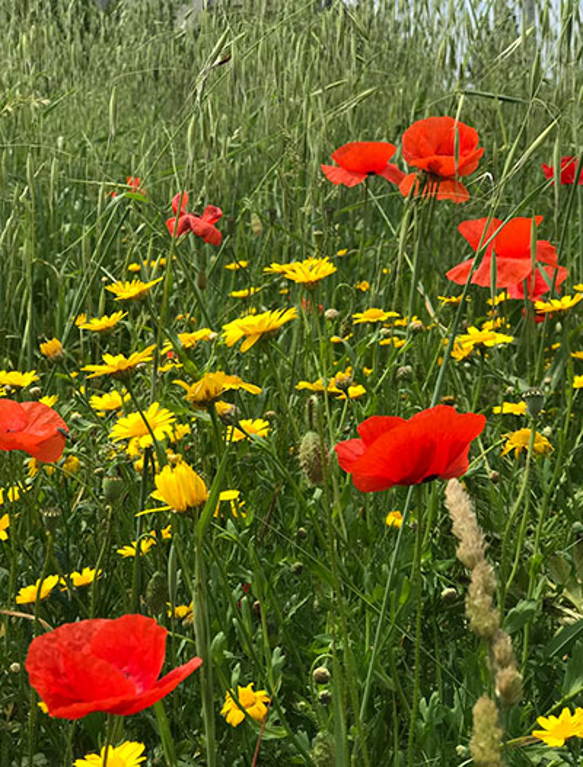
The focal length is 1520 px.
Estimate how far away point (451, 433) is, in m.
0.667
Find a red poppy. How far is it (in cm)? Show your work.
Location: (102, 667)
Endpoints: (28, 672), (200, 659)
Apparent size = √((200 − 28)² + (672 − 659)²) = 172 px
Real size ≈ 6.7 cm
Depth = focal length × real size / apparent size = 1520 × 6.7 / 172 = 59.2 cm
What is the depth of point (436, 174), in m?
1.114
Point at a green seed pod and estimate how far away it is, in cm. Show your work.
Location: (312, 458)
Endpoints: (308, 432), (315, 483)
Apparent size = √((315 − 308)² + (483 − 432)²) = 51 px
Real size ≈ 2.5 cm
Depth = focal length × real size / apparent size = 1520 × 2.5 / 51 = 74.5 cm
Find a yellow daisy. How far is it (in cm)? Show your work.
Location: (213, 388)
Endpoints: (185, 391), (258, 387)
Apparent size = √((258 − 185)² + (391 − 387)²) = 73 px
Real size ≈ 3.9 cm
Depth = focal length × real size / apparent size = 1520 × 3.9 / 73 = 81.2 cm
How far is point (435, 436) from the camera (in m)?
0.664
